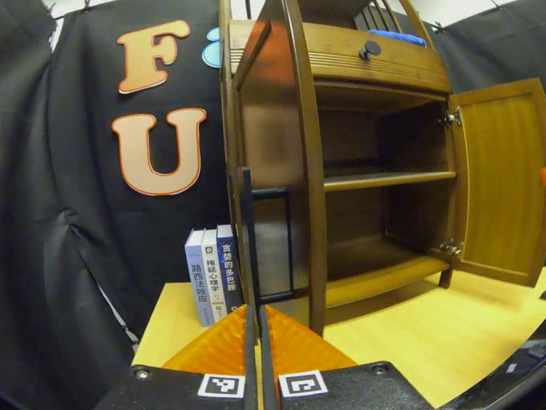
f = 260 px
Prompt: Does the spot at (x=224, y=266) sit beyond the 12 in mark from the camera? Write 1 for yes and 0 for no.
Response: 1

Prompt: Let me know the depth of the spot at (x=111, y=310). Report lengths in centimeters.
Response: Roughly 84 cm from the viewpoint.

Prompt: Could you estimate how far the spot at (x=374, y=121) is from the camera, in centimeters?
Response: The spot at (x=374, y=121) sits about 80 cm away.

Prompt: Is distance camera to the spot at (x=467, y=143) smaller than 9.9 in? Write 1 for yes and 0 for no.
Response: 0

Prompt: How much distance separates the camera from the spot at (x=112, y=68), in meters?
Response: Depth: 0.66 m.

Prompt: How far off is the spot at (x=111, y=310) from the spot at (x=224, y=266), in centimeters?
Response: I get 72 cm.

